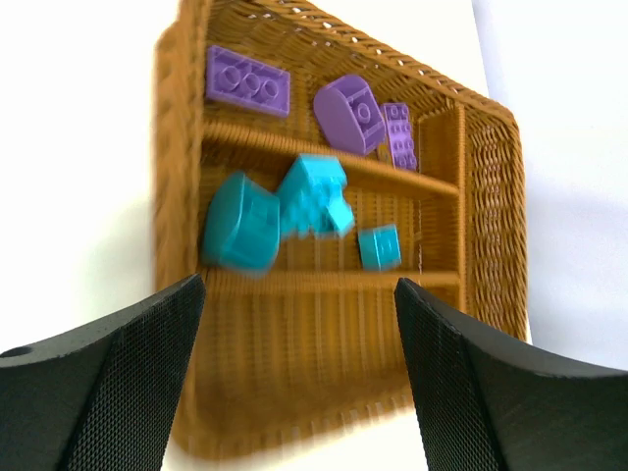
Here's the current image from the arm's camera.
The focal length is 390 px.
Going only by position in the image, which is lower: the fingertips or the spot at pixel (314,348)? the spot at pixel (314,348)
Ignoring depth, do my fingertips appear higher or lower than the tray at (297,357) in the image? higher
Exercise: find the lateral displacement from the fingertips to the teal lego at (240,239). 3.5 centimetres left
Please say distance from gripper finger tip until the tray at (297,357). 16.8 centimetres
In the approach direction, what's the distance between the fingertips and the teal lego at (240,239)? 5.6 centimetres
